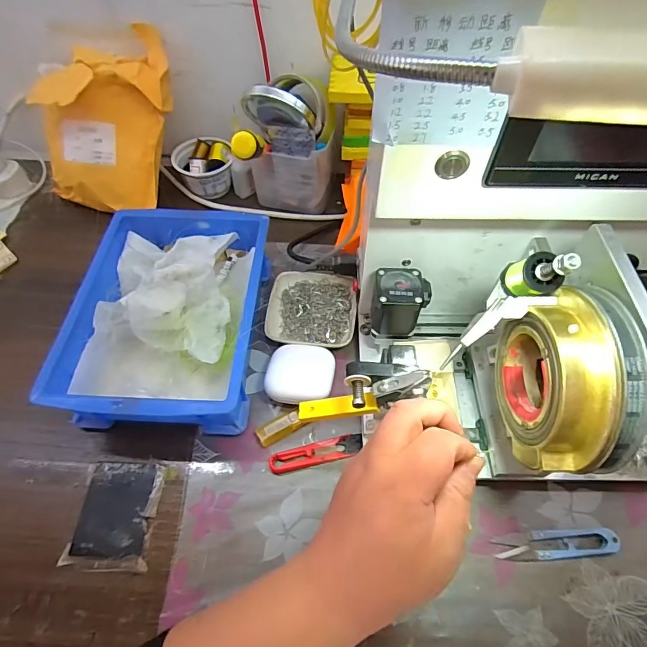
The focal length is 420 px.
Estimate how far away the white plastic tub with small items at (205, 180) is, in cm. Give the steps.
Edge pixels: (207, 136), (207, 200)
Real size ~ 8.8 cm
Size in pixels = 200 - 136 = 64 px
Distance from the camera = focal length * real size / size in pixels = 420 * 8.8 / 64 = 57.8 cm
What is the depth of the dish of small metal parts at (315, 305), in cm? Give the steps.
Edge pixels: (266, 310), (356, 310)
Real size ~ 10.2 cm
Size in pixels = 356 - 266 = 90 px
Distance from the camera = focal length * real size / size in pixels = 420 * 10.2 / 90 = 47.6 cm
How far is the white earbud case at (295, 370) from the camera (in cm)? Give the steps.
Edge pixels: (265, 374), (334, 374)
Real size ~ 7.1 cm
Size in pixels = 334 - 265 = 69 px
Distance from the camera = focal length * real size / size in pixels = 420 * 7.1 / 69 = 43.2 cm
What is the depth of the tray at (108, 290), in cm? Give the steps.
Edge pixels: (29, 400), (248, 400)
Real size ~ 23.2 cm
Size in pixels = 248 - 29 = 219 px
Distance from the camera = focal length * real size / size in pixels = 420 * 23.2 / 219 = 44.5 cm
